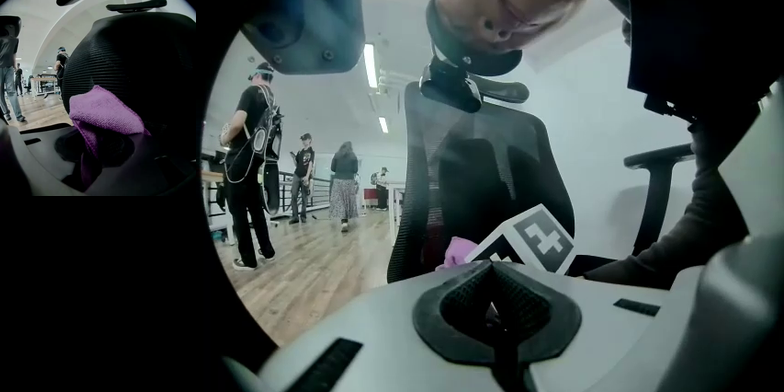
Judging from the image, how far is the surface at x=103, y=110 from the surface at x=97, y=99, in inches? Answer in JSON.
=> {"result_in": 0.8}
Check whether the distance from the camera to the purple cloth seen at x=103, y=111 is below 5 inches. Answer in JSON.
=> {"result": true}
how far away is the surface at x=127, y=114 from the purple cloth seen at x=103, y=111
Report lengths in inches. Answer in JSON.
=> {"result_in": 1.3}
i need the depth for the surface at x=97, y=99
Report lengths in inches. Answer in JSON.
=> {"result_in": 3.4}
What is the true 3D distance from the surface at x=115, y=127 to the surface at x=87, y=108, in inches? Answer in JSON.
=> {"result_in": 1.7}
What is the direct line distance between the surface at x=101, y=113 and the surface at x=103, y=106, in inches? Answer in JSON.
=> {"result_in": 0.4}
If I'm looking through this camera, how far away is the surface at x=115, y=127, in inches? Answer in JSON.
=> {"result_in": 2.6}
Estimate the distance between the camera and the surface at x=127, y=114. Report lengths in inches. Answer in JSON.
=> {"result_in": 2.8}
